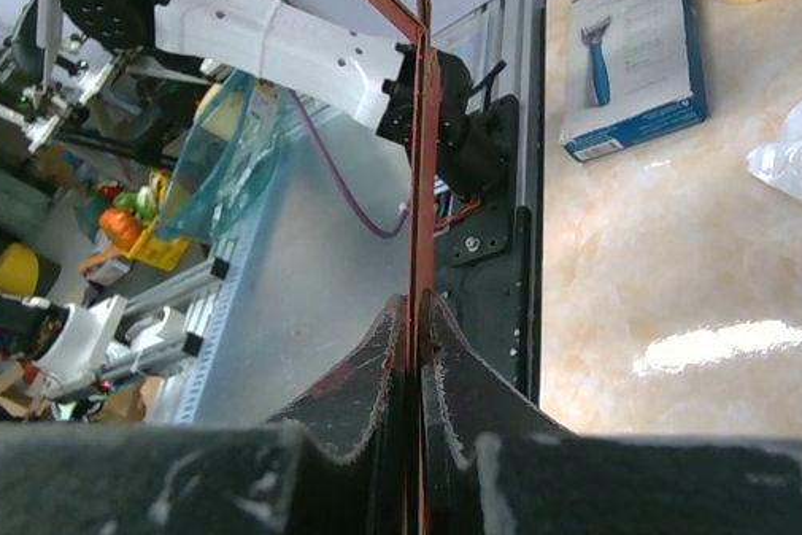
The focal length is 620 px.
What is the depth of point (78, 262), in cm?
431.1
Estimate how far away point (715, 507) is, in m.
0.031
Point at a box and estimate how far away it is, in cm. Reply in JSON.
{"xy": [653, 78], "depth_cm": 49.5}
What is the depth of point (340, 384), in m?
0.090
